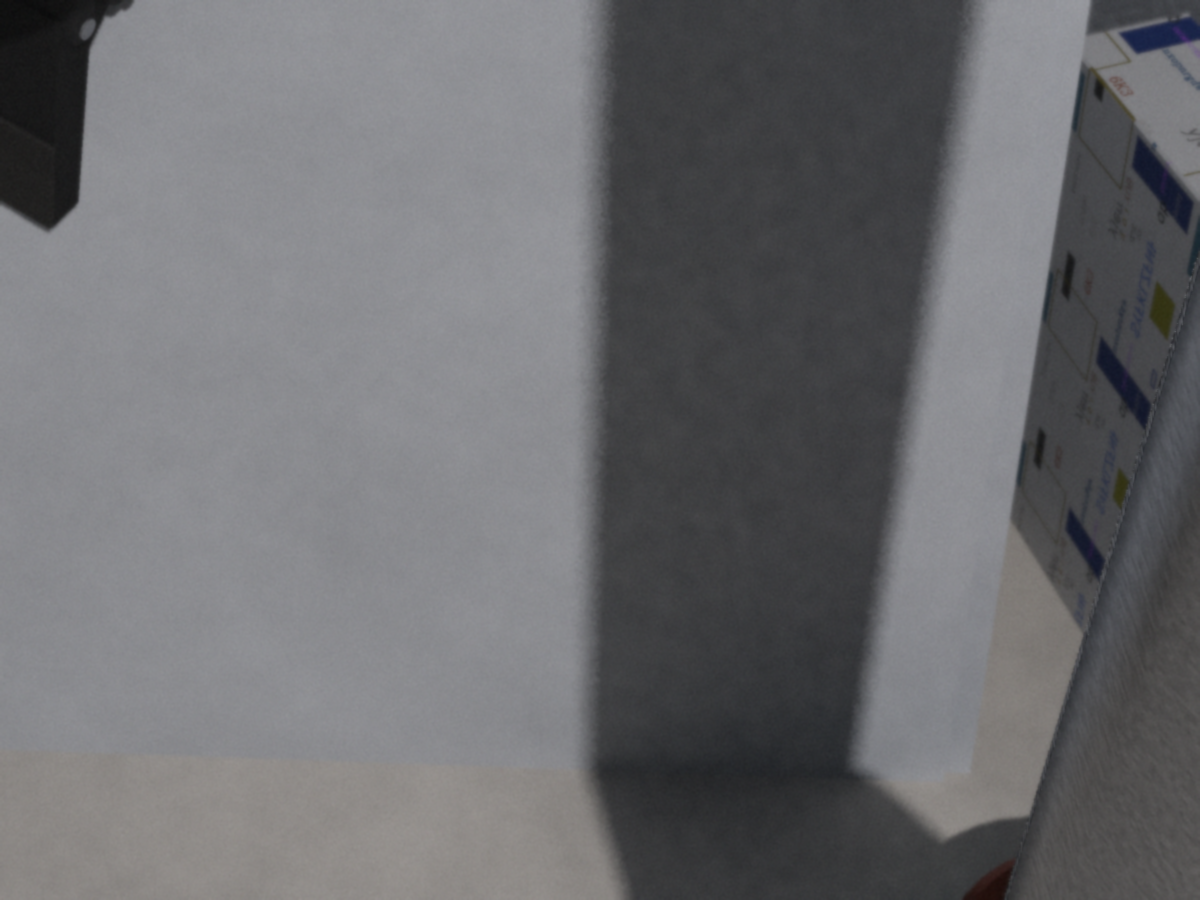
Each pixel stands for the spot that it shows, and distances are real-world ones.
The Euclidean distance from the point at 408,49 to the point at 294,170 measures 4.4 cm.
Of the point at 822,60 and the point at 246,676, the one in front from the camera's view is the point at 822,60.
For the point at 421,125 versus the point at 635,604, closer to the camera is the point at 421,125.
